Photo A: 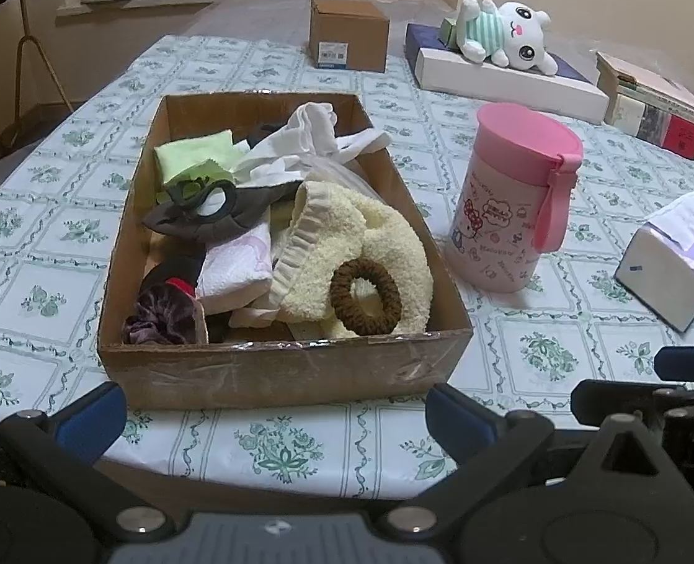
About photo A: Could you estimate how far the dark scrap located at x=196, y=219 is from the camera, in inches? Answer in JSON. {"value_in": 13}
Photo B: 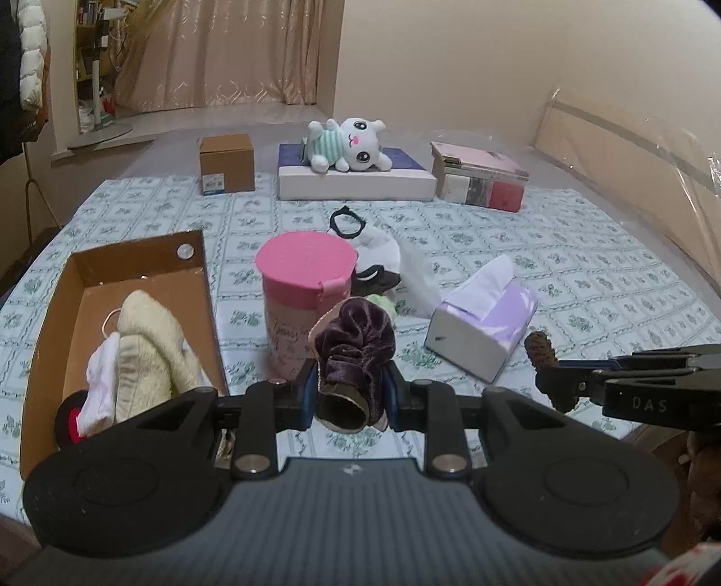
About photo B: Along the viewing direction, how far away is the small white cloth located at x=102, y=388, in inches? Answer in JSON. {"value_in": 9}
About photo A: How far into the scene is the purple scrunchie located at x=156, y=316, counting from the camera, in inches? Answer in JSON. {"value_in": 10}
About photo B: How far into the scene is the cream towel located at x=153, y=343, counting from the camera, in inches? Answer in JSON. {"value_in": 10}
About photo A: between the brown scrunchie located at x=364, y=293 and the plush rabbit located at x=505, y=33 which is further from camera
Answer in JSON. {"value": "plush rabbit"}
